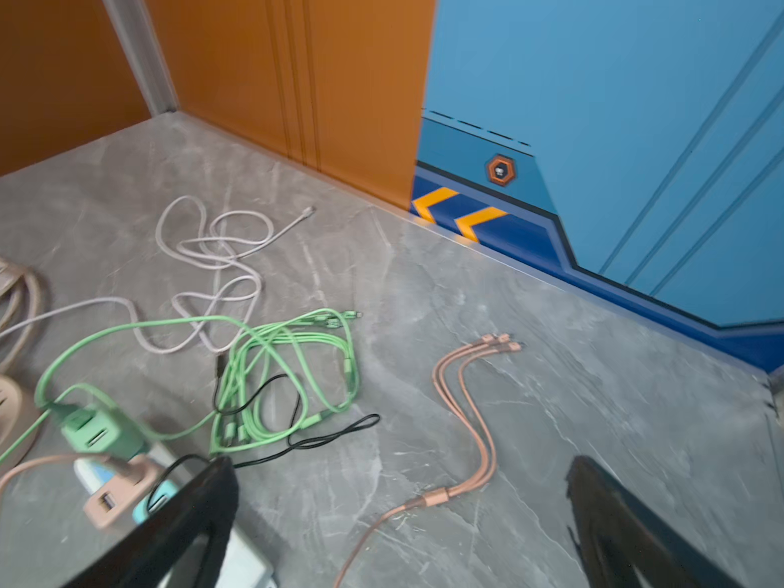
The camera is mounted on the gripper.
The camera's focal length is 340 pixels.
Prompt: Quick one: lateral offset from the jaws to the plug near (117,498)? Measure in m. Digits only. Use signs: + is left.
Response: +0.190

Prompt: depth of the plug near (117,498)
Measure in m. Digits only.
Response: 0.229

